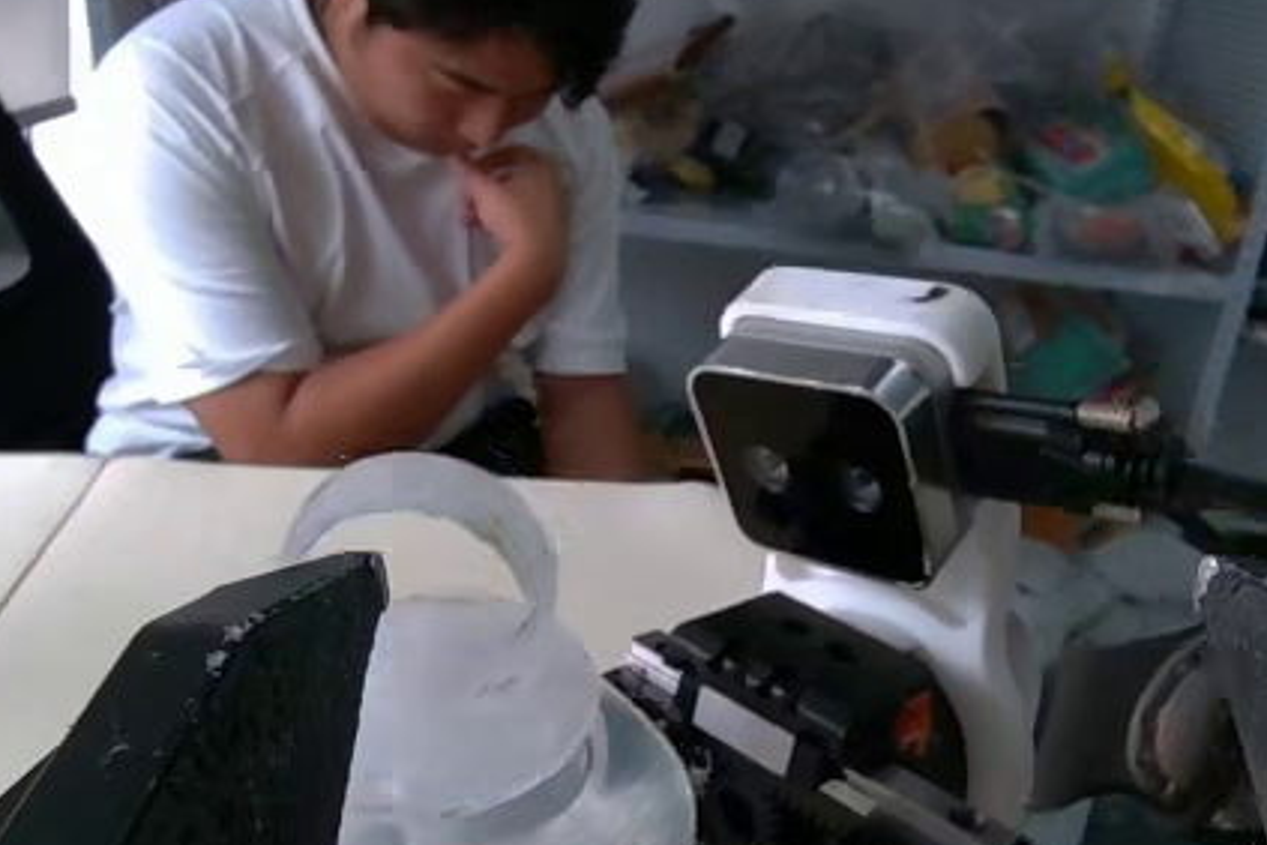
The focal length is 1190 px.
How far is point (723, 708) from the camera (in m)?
0.200
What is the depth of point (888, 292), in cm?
21.1
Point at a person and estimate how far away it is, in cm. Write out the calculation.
Position in the image: (396, 178)
Edge pixels: (91, 138), (612, 131)
Apparent size = sqrt((612 - 91)^2 + (138 - 131)^2) = 521 px
Real size: about 41.6 cm
Depth = focal length * real size / apparent size = 1190 * 41.6 / 521 = 95.0 cm
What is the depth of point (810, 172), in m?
1.557
